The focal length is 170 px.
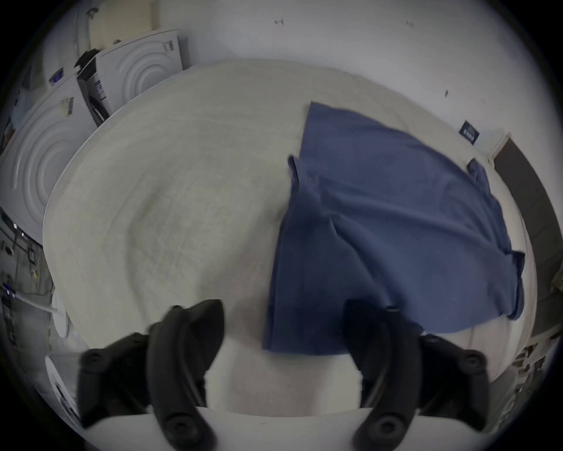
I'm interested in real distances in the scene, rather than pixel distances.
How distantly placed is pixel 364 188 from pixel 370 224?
0.045 meters

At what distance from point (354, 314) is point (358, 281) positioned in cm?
3.5

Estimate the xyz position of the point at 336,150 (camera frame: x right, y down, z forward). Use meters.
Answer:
(0.070, -0.097, 0.194)

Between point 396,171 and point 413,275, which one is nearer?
point 413,275

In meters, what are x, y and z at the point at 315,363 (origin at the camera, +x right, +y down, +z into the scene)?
(0.025, 0.101, 0.095)

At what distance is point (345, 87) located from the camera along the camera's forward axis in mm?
362

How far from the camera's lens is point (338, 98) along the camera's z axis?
292 millimetres

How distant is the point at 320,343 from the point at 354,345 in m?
0.029

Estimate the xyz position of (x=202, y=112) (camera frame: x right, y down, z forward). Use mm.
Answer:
(-140, -200, 231)

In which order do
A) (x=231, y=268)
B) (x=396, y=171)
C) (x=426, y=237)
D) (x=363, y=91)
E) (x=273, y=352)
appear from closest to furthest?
(x=273, y=352), (x=231, y=268), (x=426, y=237), (x=396, y=171), (x=363, y=91)

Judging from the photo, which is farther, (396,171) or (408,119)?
(408,119)

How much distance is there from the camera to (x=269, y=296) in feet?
0.382

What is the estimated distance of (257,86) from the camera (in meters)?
0.297

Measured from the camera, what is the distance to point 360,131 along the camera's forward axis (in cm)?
22.4

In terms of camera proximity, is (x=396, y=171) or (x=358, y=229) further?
(x=396, y=171)

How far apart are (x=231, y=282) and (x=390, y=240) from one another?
0.149 m

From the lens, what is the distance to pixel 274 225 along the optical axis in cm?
14.3

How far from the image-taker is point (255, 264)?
12.7 centimetres

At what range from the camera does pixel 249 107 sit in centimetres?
23.8

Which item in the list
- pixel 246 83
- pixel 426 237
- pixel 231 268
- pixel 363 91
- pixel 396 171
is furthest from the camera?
pixel 363 91

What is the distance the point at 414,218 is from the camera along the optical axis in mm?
157
